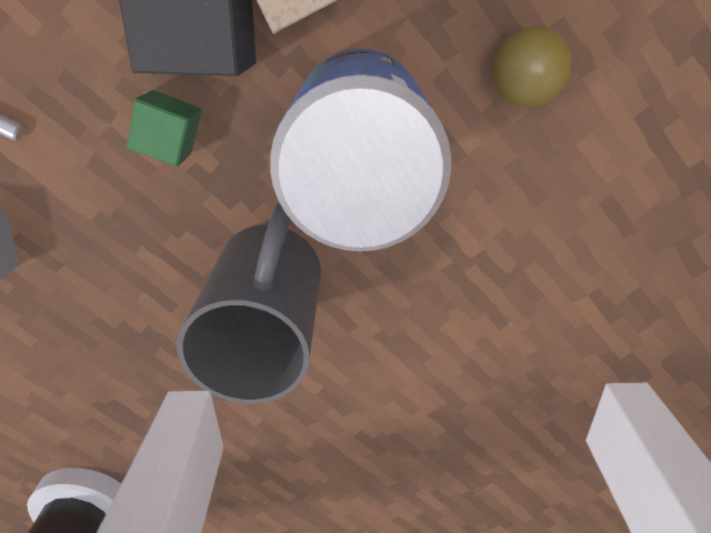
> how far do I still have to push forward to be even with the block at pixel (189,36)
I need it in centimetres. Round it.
The block at pixel (189,36) is 18 centimetres ahead.
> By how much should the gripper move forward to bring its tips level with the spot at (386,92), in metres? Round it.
Around 0.12 metres forward.
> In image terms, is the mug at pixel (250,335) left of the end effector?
Yes
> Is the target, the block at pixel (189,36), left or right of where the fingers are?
For the block at pixel (189,36), it's left.
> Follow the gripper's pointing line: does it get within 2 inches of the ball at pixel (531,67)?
No
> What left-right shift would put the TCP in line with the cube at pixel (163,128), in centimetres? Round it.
Probably 11 centimetres to the left.
